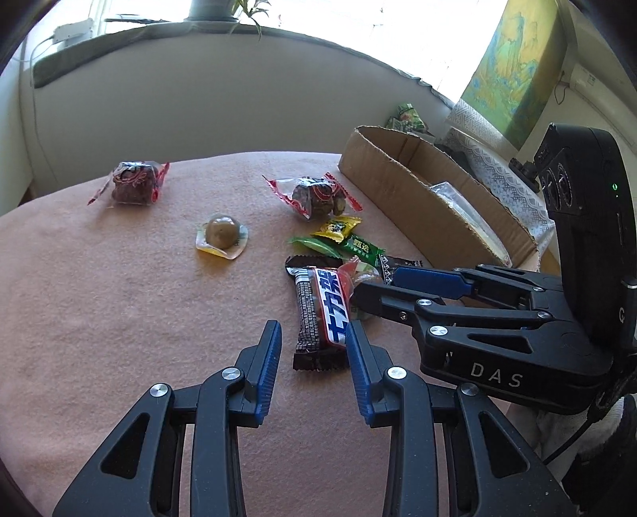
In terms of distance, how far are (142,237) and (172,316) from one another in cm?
7.4

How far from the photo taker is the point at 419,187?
202mm

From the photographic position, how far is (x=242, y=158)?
0.830 ft

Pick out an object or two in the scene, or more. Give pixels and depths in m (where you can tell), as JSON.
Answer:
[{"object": "chocolate bar", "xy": [321, 308], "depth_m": 0.140}, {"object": "pink cloth", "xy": [100, 302]}]

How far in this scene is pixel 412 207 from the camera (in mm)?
220

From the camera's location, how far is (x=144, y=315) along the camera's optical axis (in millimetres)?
121

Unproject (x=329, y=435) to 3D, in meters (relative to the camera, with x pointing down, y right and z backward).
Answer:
(0.094, 0.009, -0.110)

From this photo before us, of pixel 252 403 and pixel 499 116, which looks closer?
pixel 252 403

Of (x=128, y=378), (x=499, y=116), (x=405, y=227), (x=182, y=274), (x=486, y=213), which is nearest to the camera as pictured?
(x=128, y=378)

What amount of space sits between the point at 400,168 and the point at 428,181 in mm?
181

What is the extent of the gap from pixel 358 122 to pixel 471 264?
2.449ft

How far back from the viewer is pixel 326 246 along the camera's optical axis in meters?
0.182

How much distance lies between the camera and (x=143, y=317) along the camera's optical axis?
0.121 meters

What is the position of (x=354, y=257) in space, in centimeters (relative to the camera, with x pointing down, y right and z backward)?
(-0.5, 3.1, -18.4)

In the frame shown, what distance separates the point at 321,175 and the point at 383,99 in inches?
26.66

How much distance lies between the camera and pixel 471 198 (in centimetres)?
30.2

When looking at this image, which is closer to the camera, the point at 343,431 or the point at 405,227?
the point at 343,431

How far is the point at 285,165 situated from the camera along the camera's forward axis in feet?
0.867
